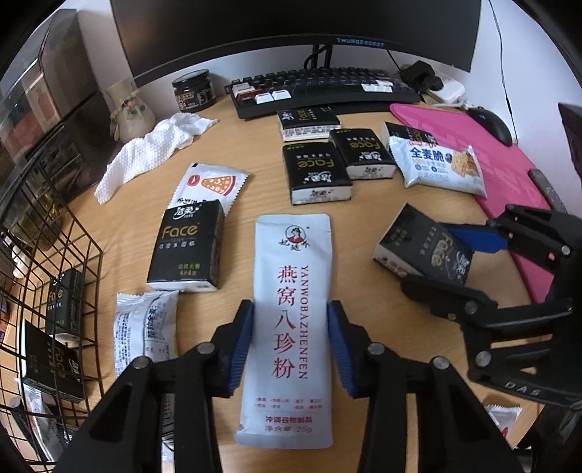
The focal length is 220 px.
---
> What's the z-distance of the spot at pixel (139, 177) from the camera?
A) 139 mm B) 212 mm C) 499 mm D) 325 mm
B
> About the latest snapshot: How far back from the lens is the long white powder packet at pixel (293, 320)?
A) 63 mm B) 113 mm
B
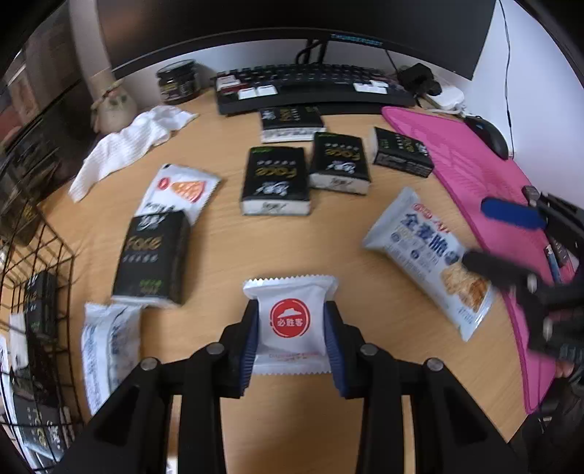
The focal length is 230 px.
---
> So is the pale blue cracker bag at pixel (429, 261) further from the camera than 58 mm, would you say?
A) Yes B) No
A
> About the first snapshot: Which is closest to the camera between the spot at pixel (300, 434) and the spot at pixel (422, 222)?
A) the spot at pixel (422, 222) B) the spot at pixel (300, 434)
B
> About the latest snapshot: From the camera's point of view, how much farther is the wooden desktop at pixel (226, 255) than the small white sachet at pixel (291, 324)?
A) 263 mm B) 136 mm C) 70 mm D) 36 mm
D
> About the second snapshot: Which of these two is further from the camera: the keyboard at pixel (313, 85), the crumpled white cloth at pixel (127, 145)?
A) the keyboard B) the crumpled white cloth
A
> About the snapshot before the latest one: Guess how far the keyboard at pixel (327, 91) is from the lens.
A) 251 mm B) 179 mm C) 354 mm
A
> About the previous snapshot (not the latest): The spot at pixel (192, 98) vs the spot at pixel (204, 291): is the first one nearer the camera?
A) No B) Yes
A
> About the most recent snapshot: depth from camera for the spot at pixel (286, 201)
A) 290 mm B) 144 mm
B
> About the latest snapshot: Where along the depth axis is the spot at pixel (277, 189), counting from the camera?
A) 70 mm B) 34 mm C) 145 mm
C
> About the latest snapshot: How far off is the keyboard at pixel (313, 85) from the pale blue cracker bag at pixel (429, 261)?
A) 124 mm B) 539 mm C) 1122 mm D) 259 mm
D
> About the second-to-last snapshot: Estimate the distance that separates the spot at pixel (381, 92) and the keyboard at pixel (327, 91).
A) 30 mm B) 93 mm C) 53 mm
B
